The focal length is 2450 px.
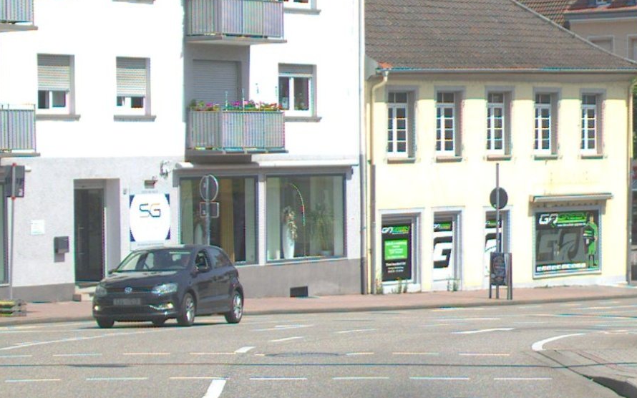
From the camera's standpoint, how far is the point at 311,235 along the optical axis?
212 feet

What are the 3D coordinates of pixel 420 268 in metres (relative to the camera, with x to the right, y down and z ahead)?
(2.82, 1.90, 68.00)

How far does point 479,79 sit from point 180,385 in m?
49.3

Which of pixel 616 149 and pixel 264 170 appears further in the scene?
pixel 616 149

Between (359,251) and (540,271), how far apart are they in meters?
7.98

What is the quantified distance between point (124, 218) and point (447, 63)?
13.1 metres

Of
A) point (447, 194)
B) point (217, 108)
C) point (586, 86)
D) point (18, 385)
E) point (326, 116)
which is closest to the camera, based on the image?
point (18, 385)

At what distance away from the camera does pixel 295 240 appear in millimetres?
64926

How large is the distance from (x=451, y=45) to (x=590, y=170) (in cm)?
694

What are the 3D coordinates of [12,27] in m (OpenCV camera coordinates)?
(-6.67, -3.72, 53.94)

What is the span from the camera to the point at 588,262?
7376 cm

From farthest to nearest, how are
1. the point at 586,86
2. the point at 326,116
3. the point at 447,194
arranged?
the point at 586,86
the point at 447,194
the point at 326,116

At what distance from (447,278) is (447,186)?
257 centimetres

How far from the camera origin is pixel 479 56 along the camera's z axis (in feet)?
227

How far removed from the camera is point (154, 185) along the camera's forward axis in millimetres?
58534

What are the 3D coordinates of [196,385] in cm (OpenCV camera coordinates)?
(-102, 155, 2053)

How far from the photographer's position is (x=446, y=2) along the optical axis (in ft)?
236

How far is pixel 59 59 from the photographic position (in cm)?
5580

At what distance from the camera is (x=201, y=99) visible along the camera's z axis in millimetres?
59951

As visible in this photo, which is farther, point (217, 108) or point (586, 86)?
point (586, 86)

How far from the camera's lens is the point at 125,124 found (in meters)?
57.6

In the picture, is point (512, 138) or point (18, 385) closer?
point (18, 385)

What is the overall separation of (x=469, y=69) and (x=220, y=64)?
32.9 feet
